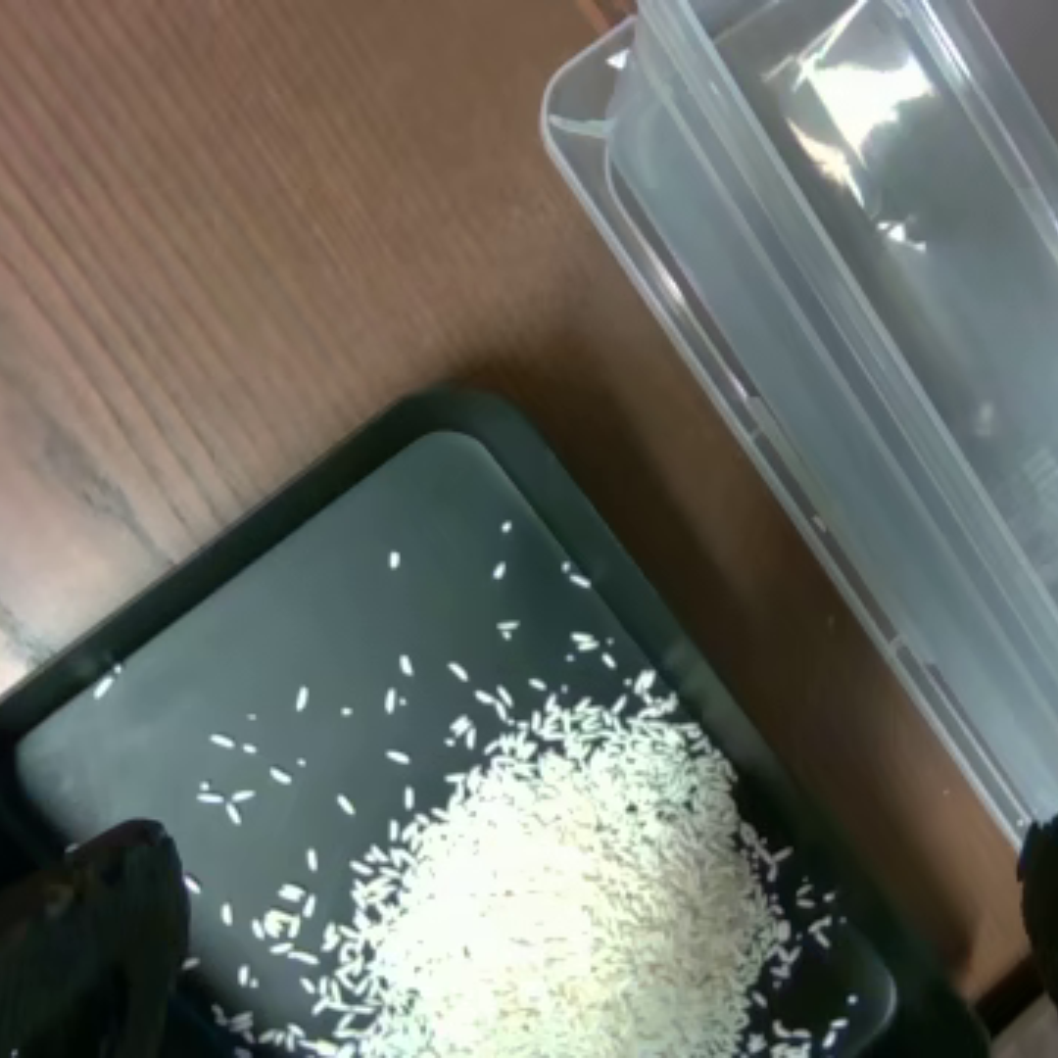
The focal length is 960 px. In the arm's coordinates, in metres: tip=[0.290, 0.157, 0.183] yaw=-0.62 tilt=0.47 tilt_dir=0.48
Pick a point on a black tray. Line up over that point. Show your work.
Black tray: at (292, 612)
Going straight down, the gripper lands at: (445, 619)
Offset right in the picture ~ -0.044 m
Offset up in the picture ~ 0.003 m
Picture right, in the arm's axes = (cos(yaw), sin(yaw)) = (cos(-0.62), sin(-0.62)) = (0.814, -0.581)
Picture up, in the arm's axes = (-sin(yaw), cos(yaw)) = (0.581, 0.814)
Move = offset right * picture right + offset up * picture up = -0.044 * (0.814, -0.581) + 0.003 * (0.581, 0.814) = (-0.034, 0.028) m
Goal = tip + move = (0.290, 0.157) + (-0.034, 0.028) = (0.256, 0.185) m
Length of the move = sqrt((-0.034)**2 + 0.028**2) = 0.044 m
Lined up before moving (within 0.02 m)? 0.044 >= 0.02, so no
